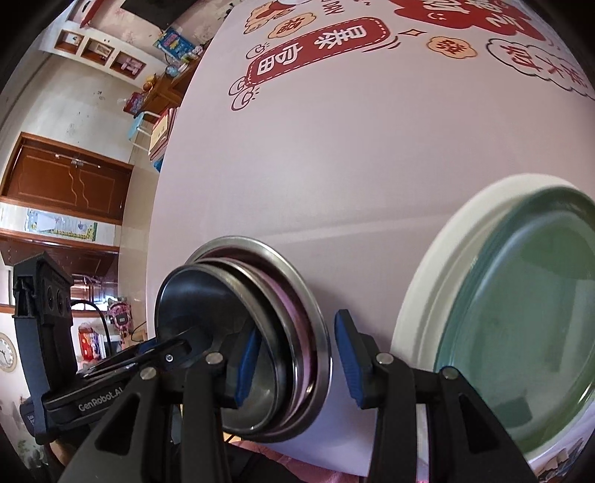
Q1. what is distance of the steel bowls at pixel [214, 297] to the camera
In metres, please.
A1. Approx. 0.148 metres

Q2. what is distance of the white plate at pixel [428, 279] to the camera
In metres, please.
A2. Approx. 0.115 metres

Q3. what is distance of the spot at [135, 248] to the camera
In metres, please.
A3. Approx. 2.035 metres

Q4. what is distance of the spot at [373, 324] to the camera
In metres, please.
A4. Approx. 0.145 metres

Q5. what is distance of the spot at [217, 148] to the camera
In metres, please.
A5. Approx. 0.250 metres

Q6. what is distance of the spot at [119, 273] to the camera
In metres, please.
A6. Approx. 2.310 metres

